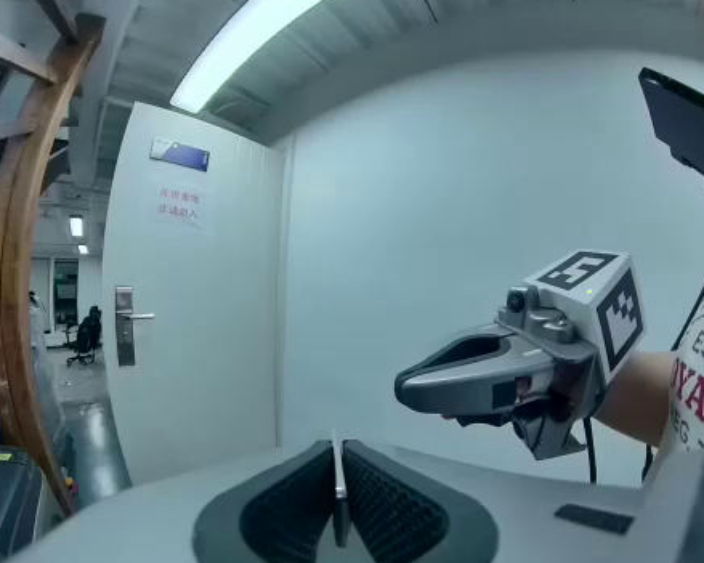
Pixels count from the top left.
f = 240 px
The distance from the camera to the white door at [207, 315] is 1095 millimetres.
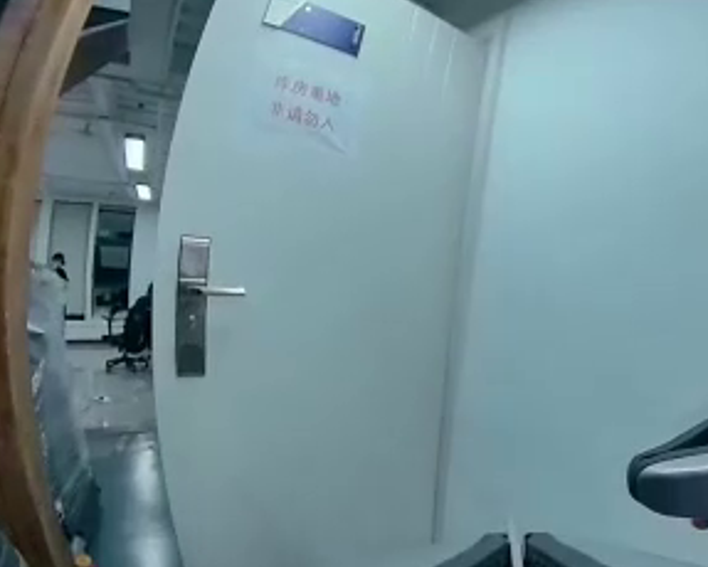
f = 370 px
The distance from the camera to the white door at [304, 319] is 1114 millimetres.
